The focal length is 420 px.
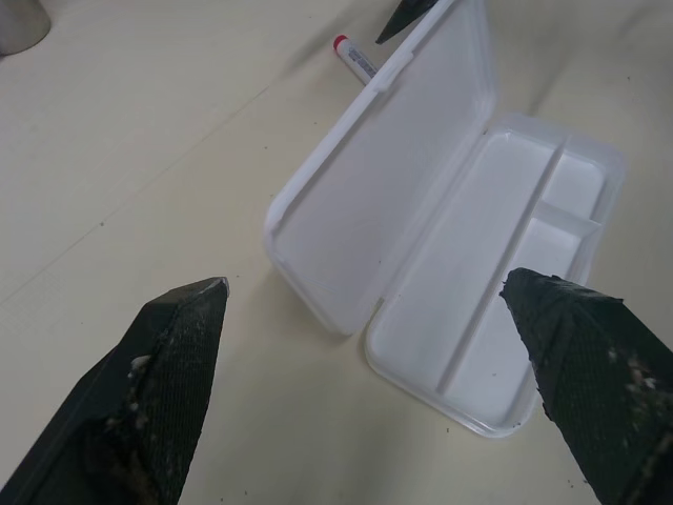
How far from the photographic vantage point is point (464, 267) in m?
0.251

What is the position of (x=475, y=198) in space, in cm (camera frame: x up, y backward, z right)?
(3.7, -27.5, 9.2)

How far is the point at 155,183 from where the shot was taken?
1.033 feet

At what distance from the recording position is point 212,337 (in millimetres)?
92

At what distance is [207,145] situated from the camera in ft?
1.079

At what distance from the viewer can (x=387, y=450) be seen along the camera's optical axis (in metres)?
0.210

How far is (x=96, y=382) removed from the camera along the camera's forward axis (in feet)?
0.198

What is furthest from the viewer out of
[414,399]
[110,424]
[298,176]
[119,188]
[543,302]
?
[119,188]

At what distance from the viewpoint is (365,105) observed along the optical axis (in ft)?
0.561

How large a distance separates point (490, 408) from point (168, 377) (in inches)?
7.56

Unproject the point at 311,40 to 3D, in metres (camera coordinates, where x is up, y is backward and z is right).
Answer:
(0.197, -0.379, -0.023)

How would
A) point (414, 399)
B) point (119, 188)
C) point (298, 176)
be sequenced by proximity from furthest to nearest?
1. point (119, 188)
2. point (414, 399)
3. point (298, 176)

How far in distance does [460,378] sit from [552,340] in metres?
0.151

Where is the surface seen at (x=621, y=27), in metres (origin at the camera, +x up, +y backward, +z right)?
(0.192, -0.347, 0.241)

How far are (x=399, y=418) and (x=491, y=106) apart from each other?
231 millimetres

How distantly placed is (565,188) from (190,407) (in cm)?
27.5

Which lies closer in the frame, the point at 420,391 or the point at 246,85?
the point at 420,391

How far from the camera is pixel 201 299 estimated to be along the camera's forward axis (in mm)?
85

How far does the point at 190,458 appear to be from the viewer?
0.249 ft

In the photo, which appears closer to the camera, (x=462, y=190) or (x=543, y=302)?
(x=543, y=302)

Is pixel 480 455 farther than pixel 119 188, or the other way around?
pixel 119 188

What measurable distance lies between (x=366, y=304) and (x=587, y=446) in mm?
170
